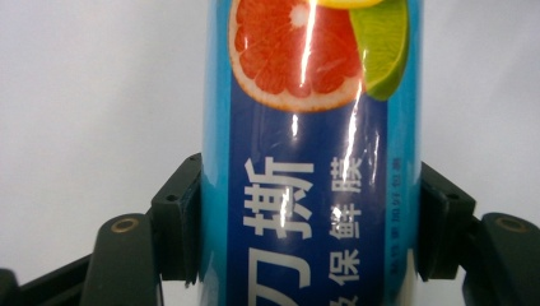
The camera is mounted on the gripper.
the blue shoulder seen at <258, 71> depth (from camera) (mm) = blue shoulder not found
depth reading for the blue box seen at <311, 191> (mm) = 58
